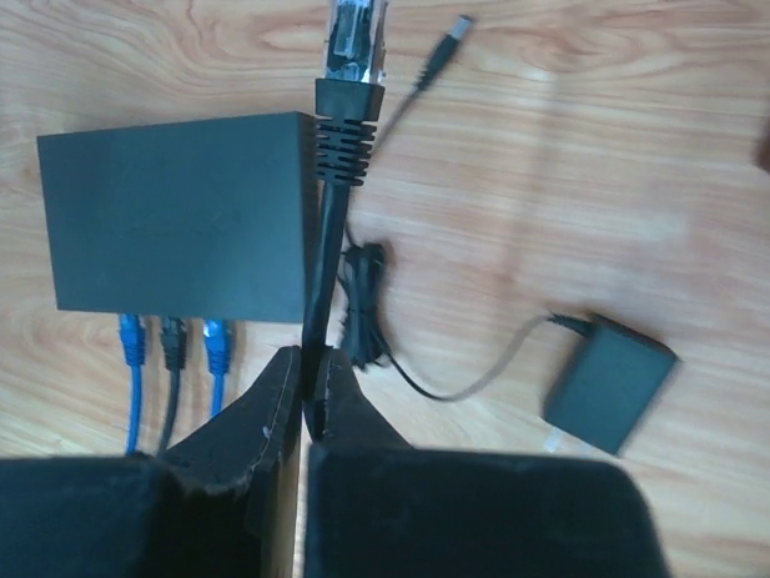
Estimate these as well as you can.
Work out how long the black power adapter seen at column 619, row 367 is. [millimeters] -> It measures roughly 50 millimeters.
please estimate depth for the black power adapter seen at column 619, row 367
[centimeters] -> About 21.5 centimeters.
